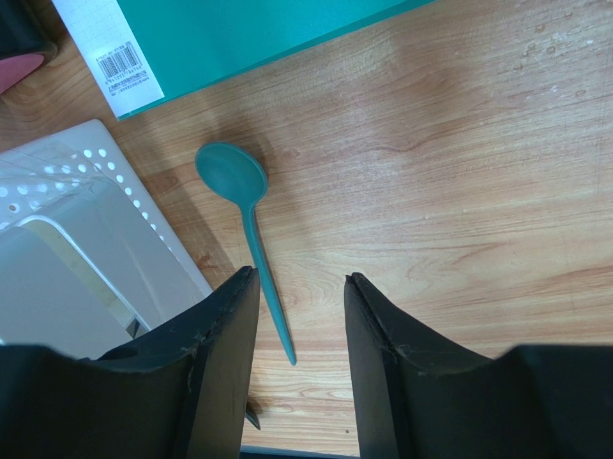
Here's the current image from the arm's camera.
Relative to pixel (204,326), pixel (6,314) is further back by 5.4 cm.
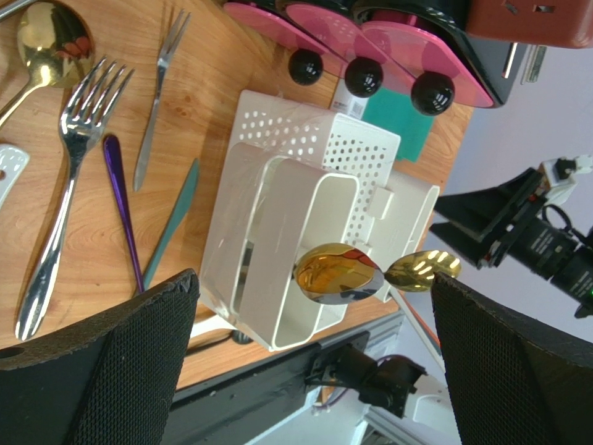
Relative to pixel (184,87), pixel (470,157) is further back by 55.2 cm.
